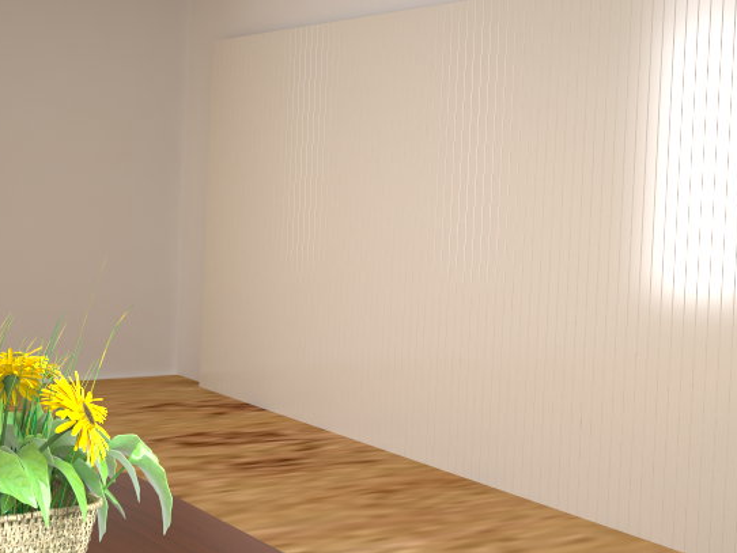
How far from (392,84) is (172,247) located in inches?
94.7

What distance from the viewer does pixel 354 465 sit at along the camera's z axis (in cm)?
507

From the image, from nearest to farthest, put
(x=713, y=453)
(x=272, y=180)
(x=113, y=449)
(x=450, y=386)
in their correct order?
(x=113, y=449), (x=713, y=453), (x=450, y=386), (x=272, y=180)

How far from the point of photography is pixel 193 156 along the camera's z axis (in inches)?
280

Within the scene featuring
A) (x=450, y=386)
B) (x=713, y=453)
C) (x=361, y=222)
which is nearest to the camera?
(x=713, y=453)

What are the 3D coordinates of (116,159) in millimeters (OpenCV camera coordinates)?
(-1449, -677, 6995)

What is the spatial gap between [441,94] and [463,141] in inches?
10.2

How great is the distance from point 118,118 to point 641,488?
4.06 meters

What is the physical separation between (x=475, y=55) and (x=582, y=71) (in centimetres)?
63

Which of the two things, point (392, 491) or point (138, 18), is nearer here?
point (392, 491)

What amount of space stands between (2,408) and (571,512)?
3.56 metres

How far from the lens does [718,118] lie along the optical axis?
381 cm

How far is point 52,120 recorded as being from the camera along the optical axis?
22.2ft

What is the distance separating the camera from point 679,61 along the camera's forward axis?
3947 millimetres

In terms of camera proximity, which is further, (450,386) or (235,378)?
(235,378)

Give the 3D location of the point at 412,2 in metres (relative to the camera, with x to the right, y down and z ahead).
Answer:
(0.20, -1.23, 5.31)

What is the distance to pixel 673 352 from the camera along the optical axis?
3984 millimetres

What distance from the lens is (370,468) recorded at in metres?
5.03

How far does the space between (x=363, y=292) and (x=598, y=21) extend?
71.5 inches

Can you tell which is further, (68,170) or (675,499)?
(68,170)

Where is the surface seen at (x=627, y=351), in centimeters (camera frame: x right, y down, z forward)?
(90, 26, 416)

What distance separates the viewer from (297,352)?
19.7 ft

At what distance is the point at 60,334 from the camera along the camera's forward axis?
6.91 metres
